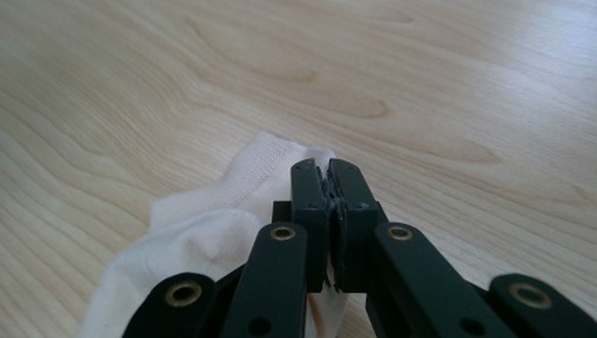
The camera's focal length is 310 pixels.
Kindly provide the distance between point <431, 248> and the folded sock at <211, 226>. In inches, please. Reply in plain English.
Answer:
The 3D distance between point <431, 248> and the folded sock at <211, 226> comes to 2.5in.
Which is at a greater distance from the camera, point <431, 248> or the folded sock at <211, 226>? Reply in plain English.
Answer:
Between the folded sock at <211, 226> and point <431, 248>, the one that lies farther from the camera is the folded sock at <211, 226>.
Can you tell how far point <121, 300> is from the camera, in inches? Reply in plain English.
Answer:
In camera coordinates, point <121, 300> has a depth of 3.8in.
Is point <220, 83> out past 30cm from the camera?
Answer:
nope
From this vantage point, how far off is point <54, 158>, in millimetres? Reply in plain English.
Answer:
Point <54, 158> is at a depth of 155mm.
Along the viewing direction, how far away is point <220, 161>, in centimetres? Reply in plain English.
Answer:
From the viewpoint of this photo, point <220, 161> is 14.3cm away.
